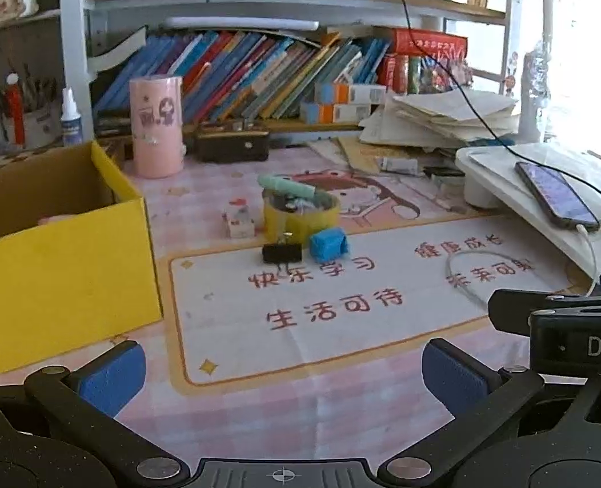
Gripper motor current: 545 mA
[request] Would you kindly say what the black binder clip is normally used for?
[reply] Holding papers together.
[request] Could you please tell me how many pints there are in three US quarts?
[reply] There are six US pints in three US quarts.
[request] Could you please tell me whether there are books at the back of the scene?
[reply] Yes, there are.
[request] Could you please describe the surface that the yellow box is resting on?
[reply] It is resting on a table with a pink and white checked covering.
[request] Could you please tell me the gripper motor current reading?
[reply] The gripper motor current is 545 mA.
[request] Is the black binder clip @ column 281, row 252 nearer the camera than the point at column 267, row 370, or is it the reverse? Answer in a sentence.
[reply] The point at column 267, row 370 is closest.
